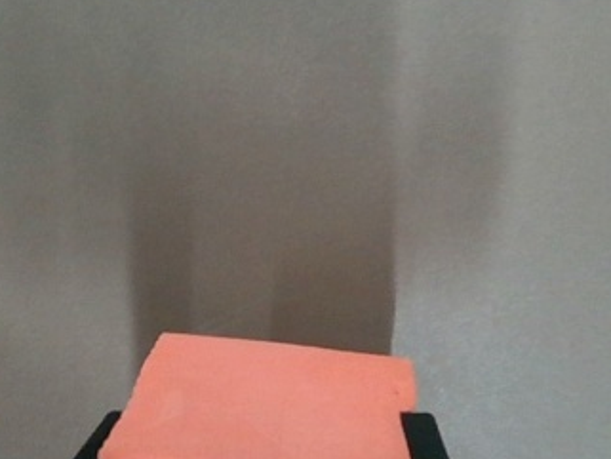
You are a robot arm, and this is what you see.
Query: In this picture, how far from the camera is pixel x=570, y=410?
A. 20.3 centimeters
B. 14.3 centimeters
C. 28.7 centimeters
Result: A
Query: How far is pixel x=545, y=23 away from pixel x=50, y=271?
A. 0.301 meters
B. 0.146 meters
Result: B
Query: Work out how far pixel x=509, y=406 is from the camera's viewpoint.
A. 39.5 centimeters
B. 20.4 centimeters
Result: B
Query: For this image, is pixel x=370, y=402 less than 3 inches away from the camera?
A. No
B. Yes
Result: A
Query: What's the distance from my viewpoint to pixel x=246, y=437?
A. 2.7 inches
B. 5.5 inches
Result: B
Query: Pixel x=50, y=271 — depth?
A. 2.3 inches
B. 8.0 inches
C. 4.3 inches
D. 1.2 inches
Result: B
